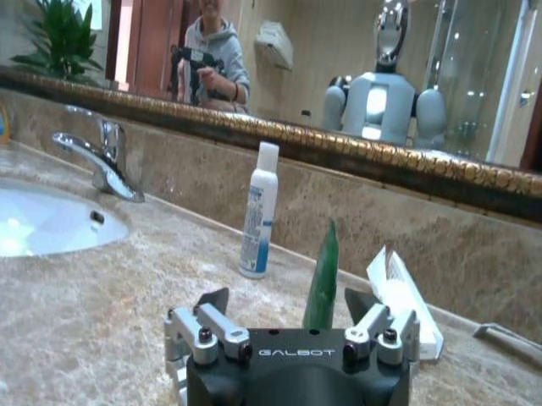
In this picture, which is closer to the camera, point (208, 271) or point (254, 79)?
point (208, 271)

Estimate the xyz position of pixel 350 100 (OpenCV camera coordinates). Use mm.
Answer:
(360, -378, 1272)

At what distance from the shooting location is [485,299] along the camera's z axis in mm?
408

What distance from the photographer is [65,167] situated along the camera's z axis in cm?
75.0

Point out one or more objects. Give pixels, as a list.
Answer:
- green stick (323,280)

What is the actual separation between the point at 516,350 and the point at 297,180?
1.207 feet

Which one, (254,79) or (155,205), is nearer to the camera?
(155,205)

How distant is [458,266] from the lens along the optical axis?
0.421 metres

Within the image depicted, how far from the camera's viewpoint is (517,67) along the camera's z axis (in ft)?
5.534

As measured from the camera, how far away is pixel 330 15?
293.5 cm

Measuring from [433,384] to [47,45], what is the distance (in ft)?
4.819

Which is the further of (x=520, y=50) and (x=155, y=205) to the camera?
(x=520, y=50)

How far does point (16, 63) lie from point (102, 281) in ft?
4.001

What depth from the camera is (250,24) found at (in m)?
2.344

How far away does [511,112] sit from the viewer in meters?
1.620

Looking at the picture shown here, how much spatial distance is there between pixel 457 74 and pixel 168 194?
87.76 inches

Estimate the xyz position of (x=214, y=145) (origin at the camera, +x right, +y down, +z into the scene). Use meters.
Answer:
(-0.125, -0.104, 0.599)

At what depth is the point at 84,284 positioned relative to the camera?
27.6 centimetres
